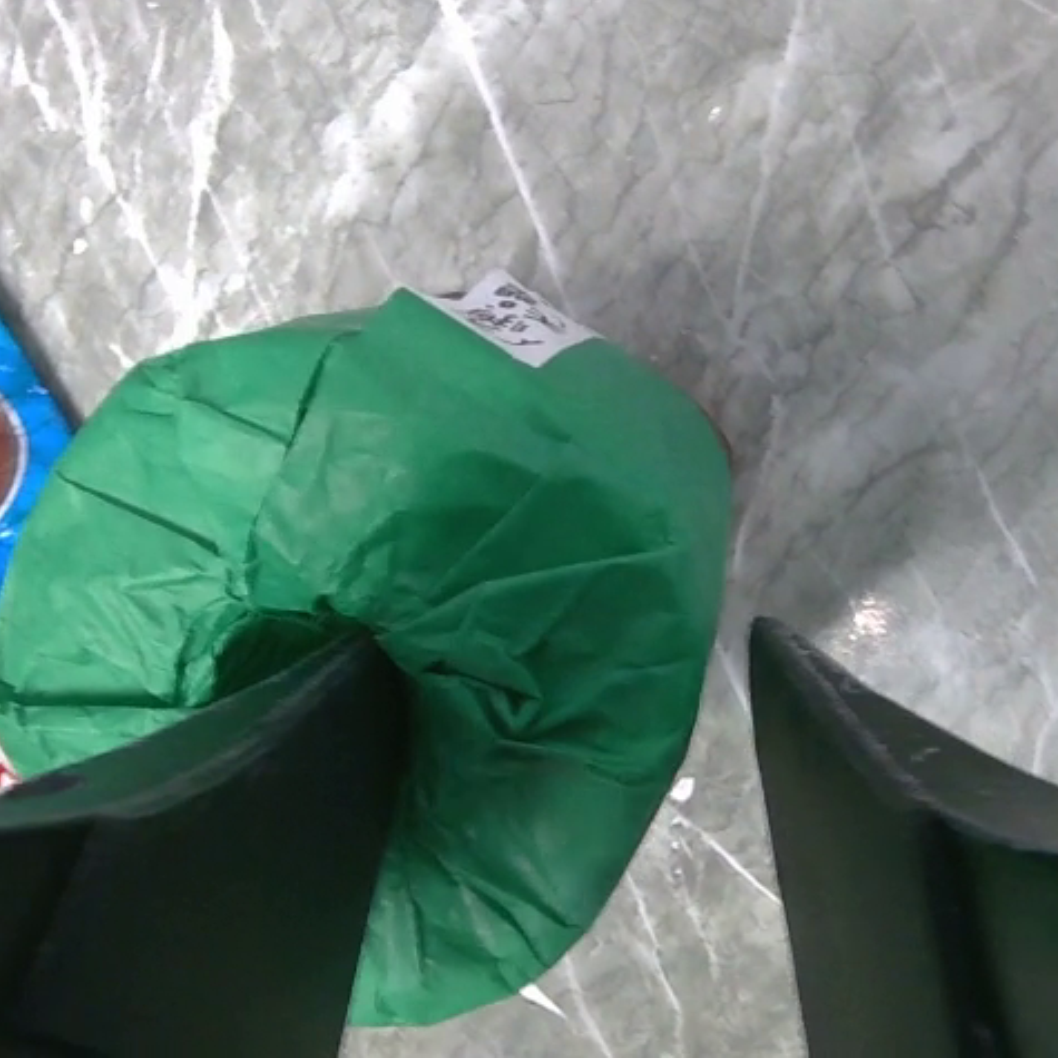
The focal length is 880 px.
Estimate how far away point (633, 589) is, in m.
0.114
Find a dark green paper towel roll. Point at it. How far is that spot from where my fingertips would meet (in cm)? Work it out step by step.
Where the fingertips would meet: at (581, 632), depth ≈ 14.9 cm
Dark green paper towel roll: at (466, 549), depth ≈ 11.2 cm
Ahead = object depth - fingertip depth = 11.2 - 14.9 = -3.7 cm
Right of the fingertips ≈ -1.3 cm
Down from the fingertips ≈ -1.5 cm
Distance = √(ahead² + right² + down²) = √((-3.7)² + (-1.3)² + (-1.5)²) = 4.2 cm
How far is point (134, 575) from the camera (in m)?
0.125
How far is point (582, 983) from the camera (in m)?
0.263
